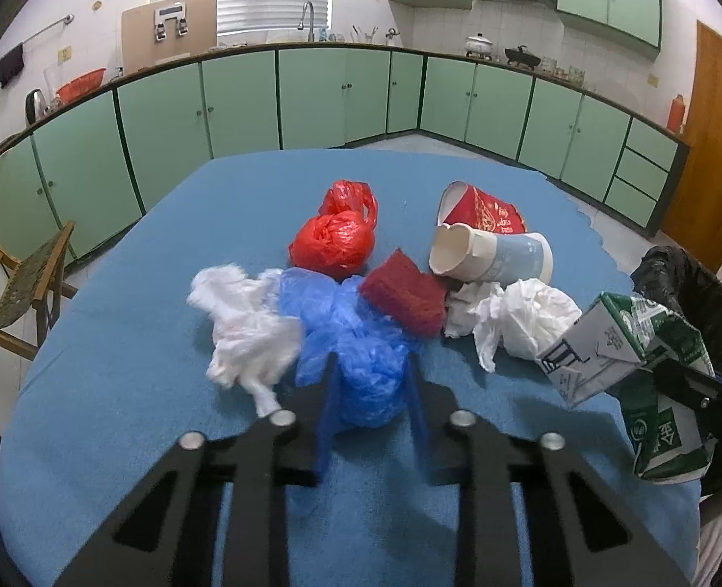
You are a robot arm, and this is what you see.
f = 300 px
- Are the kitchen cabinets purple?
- No, the cabinets are light green.
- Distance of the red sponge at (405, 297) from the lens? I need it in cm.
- 13.3 centimetres
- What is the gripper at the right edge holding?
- It is holding a crumpled green and white carton.
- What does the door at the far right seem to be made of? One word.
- Wood
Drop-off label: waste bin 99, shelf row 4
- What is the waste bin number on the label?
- Waste bin 99
